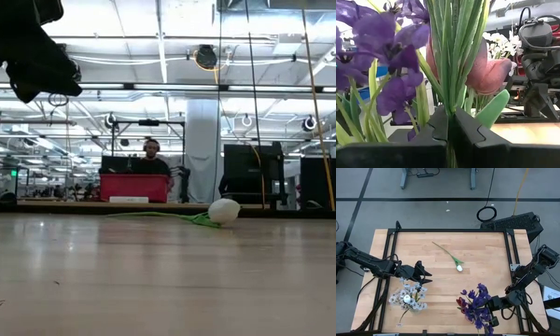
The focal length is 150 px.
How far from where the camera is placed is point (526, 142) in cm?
50.3

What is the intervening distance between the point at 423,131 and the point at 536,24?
41.3 centimetres

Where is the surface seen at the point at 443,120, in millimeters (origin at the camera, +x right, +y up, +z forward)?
(-2, -19, 78)

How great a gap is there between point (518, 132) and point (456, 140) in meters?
0.56

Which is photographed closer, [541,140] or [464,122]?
[464,122]

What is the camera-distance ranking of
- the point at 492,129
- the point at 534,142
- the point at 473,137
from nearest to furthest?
1. the point at 473,137
2. the point at 534,142
3. the point at 492,129

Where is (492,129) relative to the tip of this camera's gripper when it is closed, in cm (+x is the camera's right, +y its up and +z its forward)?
(16.8, -15.7, 48.5)

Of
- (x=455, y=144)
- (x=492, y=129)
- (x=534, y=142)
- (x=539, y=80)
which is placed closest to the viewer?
(x=455, y=144)

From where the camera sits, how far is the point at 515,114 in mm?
662

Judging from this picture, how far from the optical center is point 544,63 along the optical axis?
35.7 cm

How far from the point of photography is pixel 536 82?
0.35 metres

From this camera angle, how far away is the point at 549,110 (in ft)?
1.04

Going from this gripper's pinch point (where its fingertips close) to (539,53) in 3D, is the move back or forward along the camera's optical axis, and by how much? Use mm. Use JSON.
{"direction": "forward", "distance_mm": 261}

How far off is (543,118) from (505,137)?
20.1 centimetres

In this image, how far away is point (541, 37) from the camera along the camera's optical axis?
354 millimetres

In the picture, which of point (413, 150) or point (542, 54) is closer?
point (413, 150)

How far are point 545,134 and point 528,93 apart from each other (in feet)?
0.91

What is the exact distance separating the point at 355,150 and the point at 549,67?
0.39 meters

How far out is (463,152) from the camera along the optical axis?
2.87 inches

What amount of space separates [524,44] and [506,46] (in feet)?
0.13

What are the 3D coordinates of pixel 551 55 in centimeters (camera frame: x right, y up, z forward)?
(22.1, 6.0, 34.1)

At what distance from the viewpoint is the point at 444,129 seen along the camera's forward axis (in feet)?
0.23

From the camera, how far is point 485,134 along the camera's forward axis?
2.62 inches

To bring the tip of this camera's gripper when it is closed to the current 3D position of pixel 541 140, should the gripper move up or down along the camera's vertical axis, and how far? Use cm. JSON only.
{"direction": "down", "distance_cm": 16.2}

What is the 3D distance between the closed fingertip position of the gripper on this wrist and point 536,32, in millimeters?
350

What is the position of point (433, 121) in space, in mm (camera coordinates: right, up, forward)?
(-7, -19, 76)
